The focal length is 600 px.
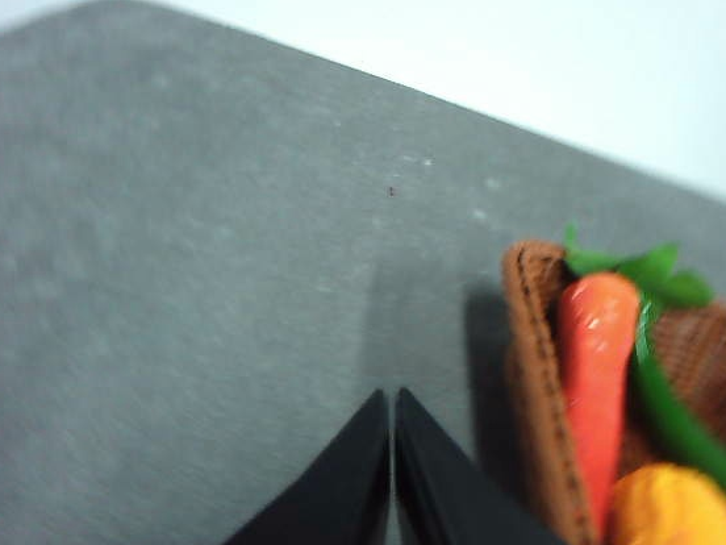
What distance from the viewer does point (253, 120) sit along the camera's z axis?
51.1 cm

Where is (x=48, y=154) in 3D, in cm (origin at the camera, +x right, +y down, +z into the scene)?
(-19.3, -7.3, 38.1)

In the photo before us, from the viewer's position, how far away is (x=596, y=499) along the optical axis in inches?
9.52

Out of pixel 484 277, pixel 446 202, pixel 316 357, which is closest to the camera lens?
pixel 316 357

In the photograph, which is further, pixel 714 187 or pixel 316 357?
pixel 714 187

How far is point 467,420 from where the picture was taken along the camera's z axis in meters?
0.30

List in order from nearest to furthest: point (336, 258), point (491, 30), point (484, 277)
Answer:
point (336, 258) → point (484, 277) → point (491, 30)

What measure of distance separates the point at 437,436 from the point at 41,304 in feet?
0.79

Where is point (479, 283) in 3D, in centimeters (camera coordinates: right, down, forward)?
(8.1, 0.8, 41.2)

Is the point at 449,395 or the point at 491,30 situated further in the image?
the point at 491,30

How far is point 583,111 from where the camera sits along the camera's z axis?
712 mm

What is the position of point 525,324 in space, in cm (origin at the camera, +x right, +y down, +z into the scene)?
(7.4, 2.4, 27.1)

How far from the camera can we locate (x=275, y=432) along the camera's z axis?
0.27 metres

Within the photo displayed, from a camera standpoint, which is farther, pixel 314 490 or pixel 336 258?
pixel 336 258

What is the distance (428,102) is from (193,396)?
0.53 meters

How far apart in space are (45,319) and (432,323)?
20.1 cm

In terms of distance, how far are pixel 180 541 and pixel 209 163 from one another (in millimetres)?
277

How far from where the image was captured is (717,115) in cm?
69.5

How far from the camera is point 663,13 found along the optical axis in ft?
2.09

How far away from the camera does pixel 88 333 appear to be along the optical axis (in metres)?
0.28

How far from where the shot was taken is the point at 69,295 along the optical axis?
0.963 feet

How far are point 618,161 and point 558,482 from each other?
2.083 ft

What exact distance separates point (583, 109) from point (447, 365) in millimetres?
504
